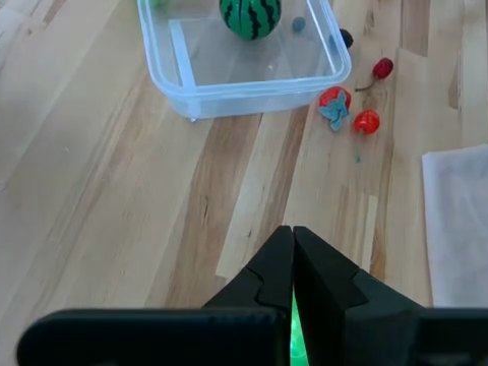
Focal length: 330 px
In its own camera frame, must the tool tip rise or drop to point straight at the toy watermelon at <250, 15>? To aim directly at the toy watermelon at <250, 15>, the end effector must shift, in its own camera frame, up.
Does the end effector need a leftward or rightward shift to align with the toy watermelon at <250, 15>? With respect to the fingers, the toy watermelon at <250, 15> is located on the left.
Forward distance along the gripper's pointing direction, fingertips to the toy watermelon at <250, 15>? The gripper's remaining advance to be level with the toy watermelon at <250, 15> is 25.0cm.
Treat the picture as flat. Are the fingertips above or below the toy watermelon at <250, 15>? In the picture, the fingertips are below the toy watermelon at <250, 15>.
